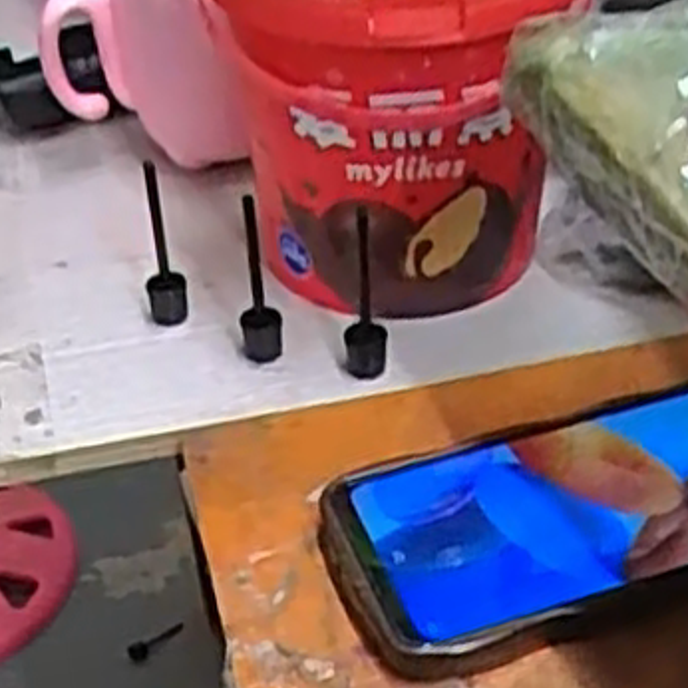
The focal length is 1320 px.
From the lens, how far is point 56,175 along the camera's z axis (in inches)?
23.49

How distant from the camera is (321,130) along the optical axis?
0.45 meters

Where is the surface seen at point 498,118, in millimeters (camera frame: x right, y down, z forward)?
(51, -74, 453)

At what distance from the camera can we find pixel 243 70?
46.9 cm

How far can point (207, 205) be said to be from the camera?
0.56 m

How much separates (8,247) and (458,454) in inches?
9.33

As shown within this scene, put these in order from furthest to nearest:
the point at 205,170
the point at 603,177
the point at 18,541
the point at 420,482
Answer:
the point at 18,541, the point at 205,170, the point at 420,482, the point at 603,177

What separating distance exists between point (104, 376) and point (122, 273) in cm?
6.1

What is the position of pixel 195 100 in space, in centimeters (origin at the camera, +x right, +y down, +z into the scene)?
(-6.1, -10.0, 56.6)

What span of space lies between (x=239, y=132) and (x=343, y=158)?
118mm

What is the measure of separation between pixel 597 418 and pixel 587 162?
0.12m

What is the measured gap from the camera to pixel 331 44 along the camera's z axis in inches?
16.74

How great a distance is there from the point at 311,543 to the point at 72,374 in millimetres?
132

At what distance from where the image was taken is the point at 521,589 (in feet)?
1.19

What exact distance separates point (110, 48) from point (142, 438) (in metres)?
0.20

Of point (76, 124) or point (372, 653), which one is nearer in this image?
point (372, 653)

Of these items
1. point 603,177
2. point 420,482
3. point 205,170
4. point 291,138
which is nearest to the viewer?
point 603,177

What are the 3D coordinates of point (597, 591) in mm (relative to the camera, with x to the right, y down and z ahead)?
(70, 68, 361)

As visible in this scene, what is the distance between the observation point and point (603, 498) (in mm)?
389

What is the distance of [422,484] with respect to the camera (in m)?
0.40

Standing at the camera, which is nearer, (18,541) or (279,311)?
(279,311)

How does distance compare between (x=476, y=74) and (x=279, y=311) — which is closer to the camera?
(x=476, y=74)

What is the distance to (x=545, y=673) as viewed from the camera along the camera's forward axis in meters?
0.35
